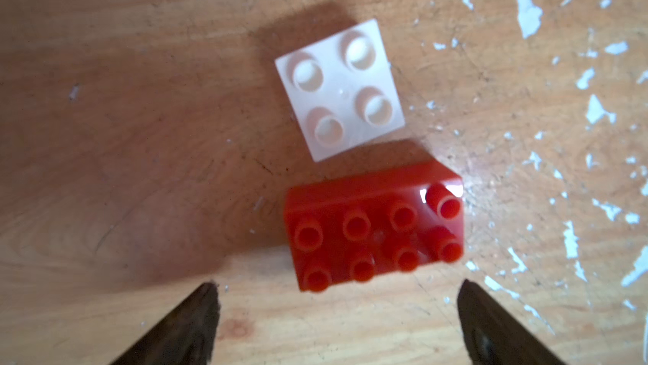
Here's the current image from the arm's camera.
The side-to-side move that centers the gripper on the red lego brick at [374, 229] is 0.014 m to the right.
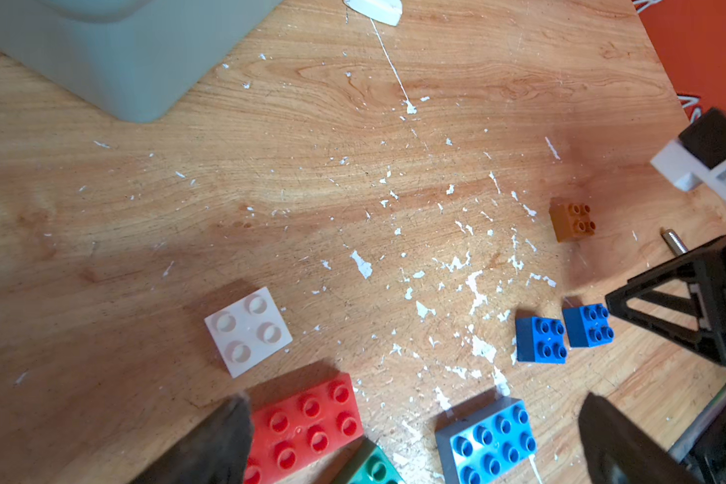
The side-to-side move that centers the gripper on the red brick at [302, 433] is 0.056 m to the left.
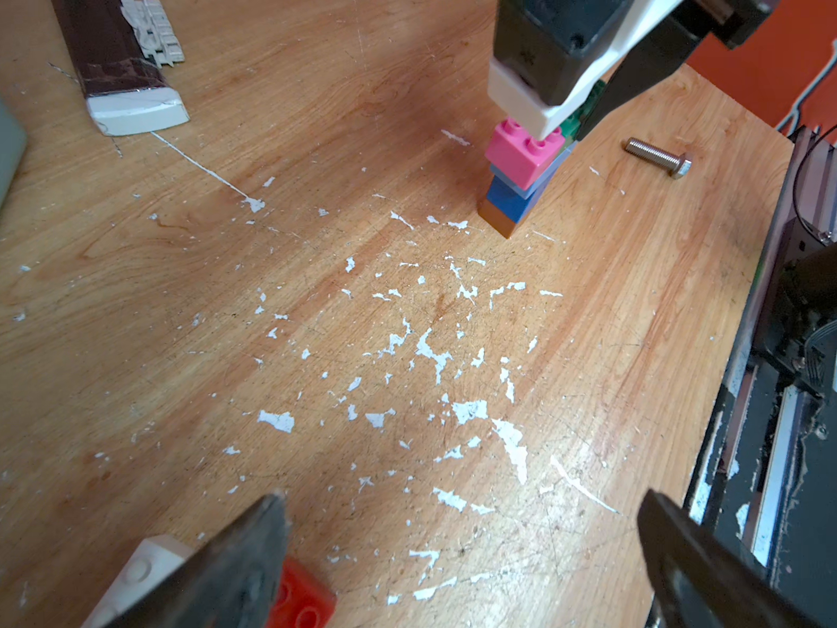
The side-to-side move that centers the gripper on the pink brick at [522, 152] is 0.038 m to the right.
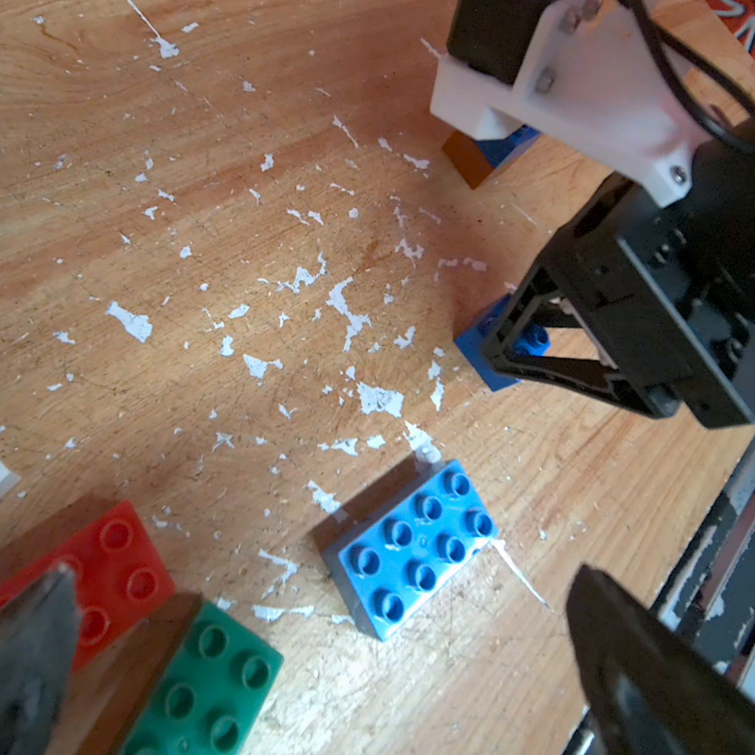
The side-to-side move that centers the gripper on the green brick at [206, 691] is 0.033 m to the left.
